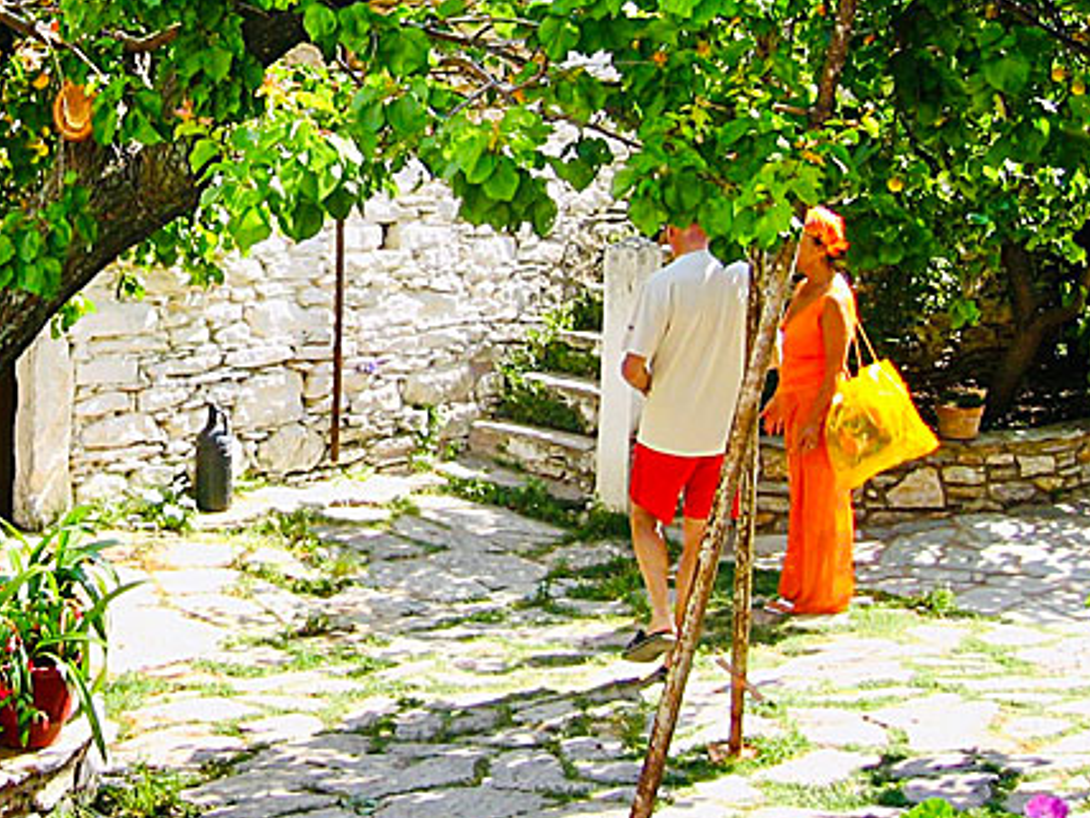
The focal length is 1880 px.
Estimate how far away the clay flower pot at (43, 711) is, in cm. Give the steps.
Edge pixels: (63, 669), (10, 748)
Physical span ~ 25.5 cm
Apparent span = sqrt((63 - 10)**2 + (748 - 669)**2) = 95 px
Distance from the camera = focal length * physical span / apparent span = 1880 * 25.5 / 95 = 504.6 cm
